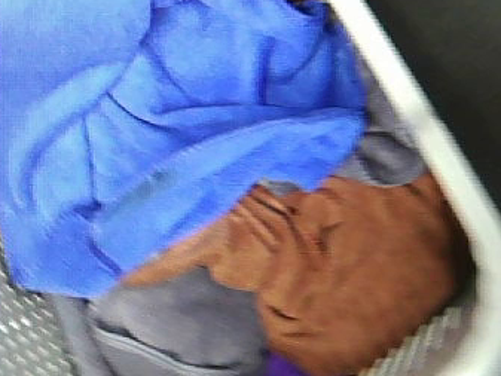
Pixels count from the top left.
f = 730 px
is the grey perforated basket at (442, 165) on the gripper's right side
Yes
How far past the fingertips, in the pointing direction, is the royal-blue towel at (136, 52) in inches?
Approx. 11.8 inches
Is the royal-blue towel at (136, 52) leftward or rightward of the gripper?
Left
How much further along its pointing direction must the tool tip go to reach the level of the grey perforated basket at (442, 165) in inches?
Approx. 5.3 inches
